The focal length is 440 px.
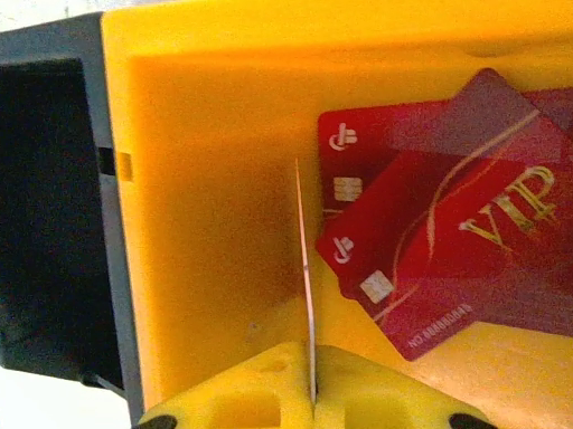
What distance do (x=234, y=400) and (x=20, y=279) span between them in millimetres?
176

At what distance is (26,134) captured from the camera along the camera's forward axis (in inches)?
7.64

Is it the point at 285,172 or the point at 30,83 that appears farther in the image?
the point at 30,83

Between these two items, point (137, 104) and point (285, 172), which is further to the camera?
point (285, 172)

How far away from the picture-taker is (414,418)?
0.064m

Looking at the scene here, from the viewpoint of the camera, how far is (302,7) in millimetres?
68

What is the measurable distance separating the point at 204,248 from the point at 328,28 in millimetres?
76

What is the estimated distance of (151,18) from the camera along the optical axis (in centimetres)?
8.8

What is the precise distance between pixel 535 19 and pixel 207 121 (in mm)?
82

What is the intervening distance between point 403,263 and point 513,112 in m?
0.057

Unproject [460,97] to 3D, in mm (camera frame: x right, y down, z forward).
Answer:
(49, -33, 122)

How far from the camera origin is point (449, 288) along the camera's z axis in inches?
5.37

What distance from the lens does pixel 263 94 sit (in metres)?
0.129

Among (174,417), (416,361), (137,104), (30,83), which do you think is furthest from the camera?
(30,83)

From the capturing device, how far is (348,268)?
15.8 centimetres

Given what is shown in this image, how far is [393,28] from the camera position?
2.38 inches

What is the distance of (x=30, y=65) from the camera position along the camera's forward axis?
5.06 inches

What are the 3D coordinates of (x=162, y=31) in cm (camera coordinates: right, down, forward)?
(-2.5, -3.7, 8.7)

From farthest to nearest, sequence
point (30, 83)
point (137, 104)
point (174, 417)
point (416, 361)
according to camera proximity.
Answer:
1. point (30, 83)
2. point (416, 361)
3. point (137, 104)
4. point (174, 417)

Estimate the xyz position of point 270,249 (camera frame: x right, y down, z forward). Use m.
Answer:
(-0.005, 0.012, 0.147)

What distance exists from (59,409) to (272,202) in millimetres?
376

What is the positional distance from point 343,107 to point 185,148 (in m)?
0.061

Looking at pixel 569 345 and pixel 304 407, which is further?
pixel 569 345
